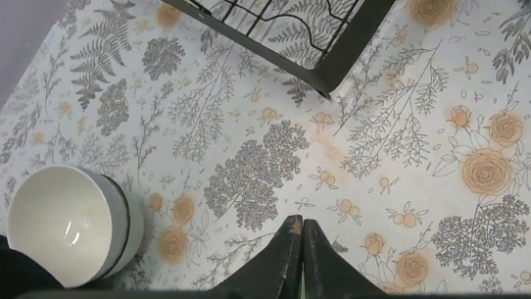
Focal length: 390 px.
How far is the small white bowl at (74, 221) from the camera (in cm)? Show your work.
Physical size ≈ 12.6 cm
Edges: (22, 185), (127, 261)
Apparent size = √((127 − 22)² + (261 − 185)²) = 130 px
Depth = focal length × physical size / apparent size = 390 × 12.6 / 130 = 37.8 cm
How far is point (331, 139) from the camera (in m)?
0.384
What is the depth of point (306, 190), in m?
0.383
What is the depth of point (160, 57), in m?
0.473
